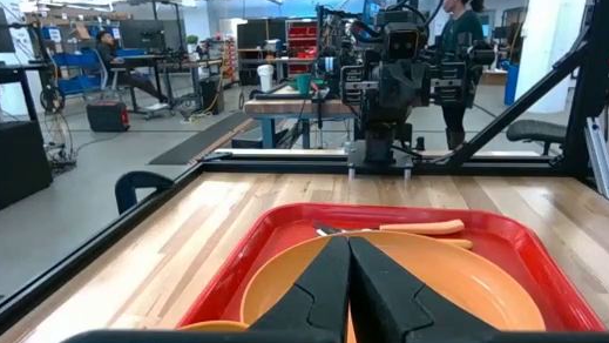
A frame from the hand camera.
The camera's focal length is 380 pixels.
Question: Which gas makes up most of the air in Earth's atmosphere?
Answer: Nitrogen

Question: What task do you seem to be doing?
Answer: I seem to be handling dishes and utensils at a red tray.

Question: What depth would a depth sensor at the camera report for the spot at [137, 336]?
Answer: 0.03 m

Question: What is the distance between the spot at [419, 247] and the plate seen at [489, 291], measured point to point?
Answer: 0.09 m

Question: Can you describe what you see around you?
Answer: In front of me is a wooden tabletop with a red tray holding an orange plate and some utensils with light orange handles. Beyond it, a black robotic device is mounted on a dark frame. The background is a busy workshop with desks, shelves, one person sitting and another standing.

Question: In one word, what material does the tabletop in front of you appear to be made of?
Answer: Wood

Question: Camera distance of the plate seen at [489, 291]?
Answer: 0.35 m

Question: Camera distance of the spot at [195, 127]?
Answer: 5.30 m

